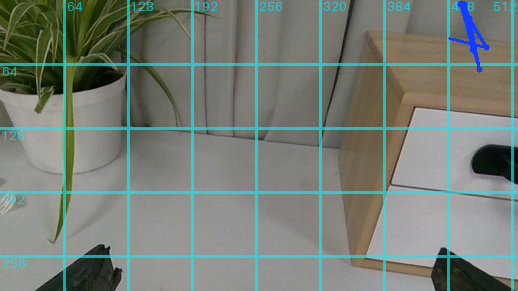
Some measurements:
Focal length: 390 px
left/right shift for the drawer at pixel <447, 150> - Right: 7.3 inches.
